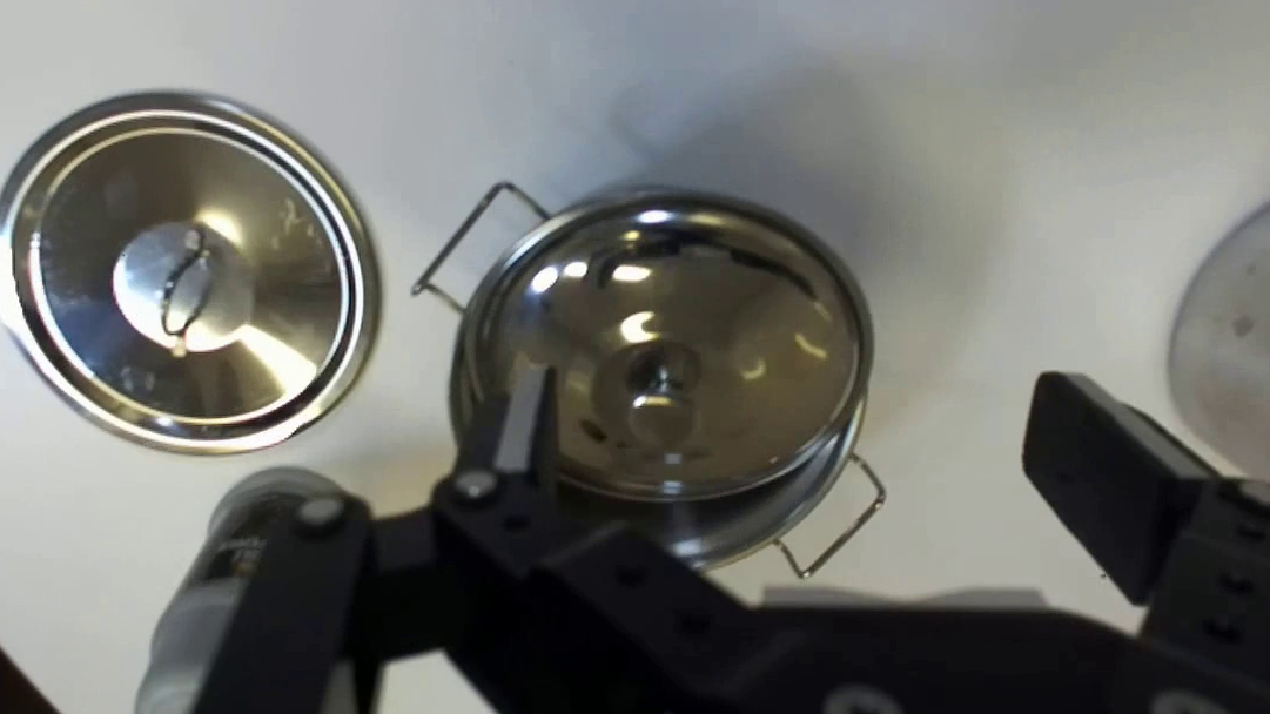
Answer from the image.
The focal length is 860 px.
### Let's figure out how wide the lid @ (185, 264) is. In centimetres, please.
10 centimetres.

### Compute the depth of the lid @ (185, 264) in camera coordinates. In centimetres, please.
23 centimetres.

